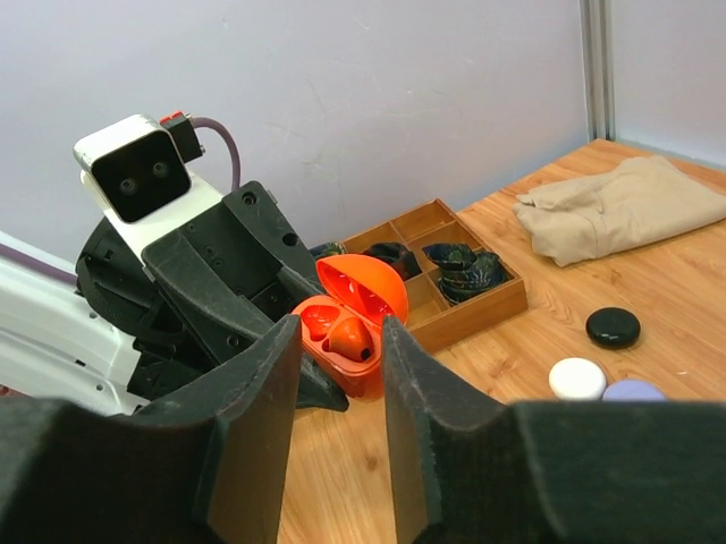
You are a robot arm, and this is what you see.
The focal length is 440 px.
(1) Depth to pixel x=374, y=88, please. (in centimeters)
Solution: 64.9 centimeters
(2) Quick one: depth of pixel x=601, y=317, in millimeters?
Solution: 456 millimeters
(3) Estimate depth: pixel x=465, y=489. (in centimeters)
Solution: 5.4 centimeters
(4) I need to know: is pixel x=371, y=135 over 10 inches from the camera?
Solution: yes
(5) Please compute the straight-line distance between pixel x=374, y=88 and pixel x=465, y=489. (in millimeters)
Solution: 663 millimeters
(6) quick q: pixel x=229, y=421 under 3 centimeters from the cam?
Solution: no
